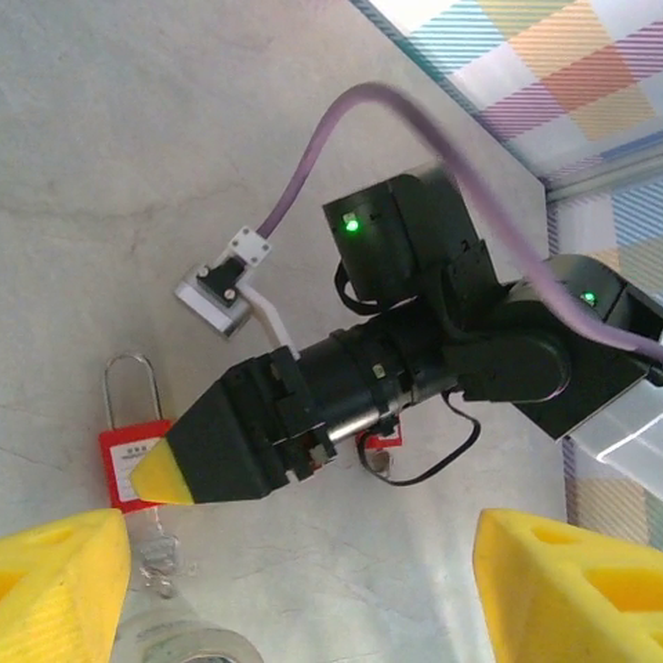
1. How far must the jaws travel forward to reach the level of the steel shackle at pixel <126, 390> in millimetres?
Roughly 208mm.
2. Lateral shift needed to align the end effector with the steel shackle at pixel <126, 390> in millimetres?
102mm to the left.
